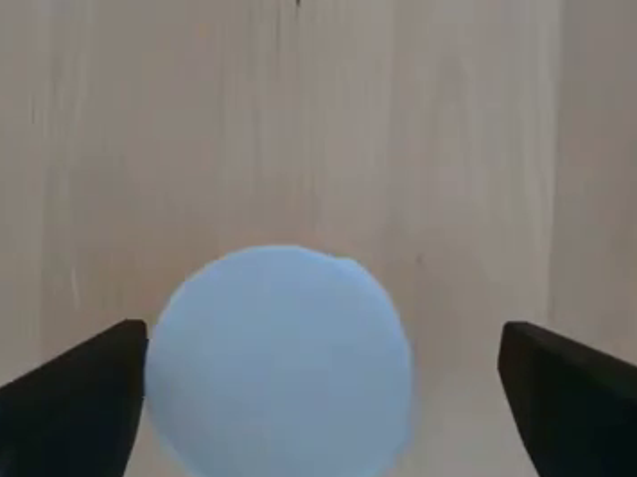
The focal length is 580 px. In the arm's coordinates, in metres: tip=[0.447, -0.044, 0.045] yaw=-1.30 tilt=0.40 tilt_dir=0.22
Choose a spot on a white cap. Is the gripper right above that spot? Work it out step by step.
White cap: pixel (280, 398)
Spot straight below the gripper: (327, 357)
Offset right in the picture ~ -0.010 m
Offset up in the picture ~ -0.006 m
Picture right, in the arm's axes = (cos(yaw), sin(yaw)) = (cos(-1.30), sin(-1.30)) = (0.267, -0.964)
Picture up, in the arm's axes = (-sin(yaw), cos(yaw)) = (0.964, 0.267)
Move = offset right * picture right + offset up * picture up = -0.010 * (0.267, -0.964) + (-0.006) * (0.964, 0.267) = (-0.008, 0.008) m
Goal = tip + move = (0.447, -0.044) + (-0.008, 0.008) = (0.439, -0.036) m
Distance to move = sqrt((-0.008)**2 + 0.008**2) = 0.011 m
Lined up (within 0.02 m)? 0.011 < 0.02, so yes
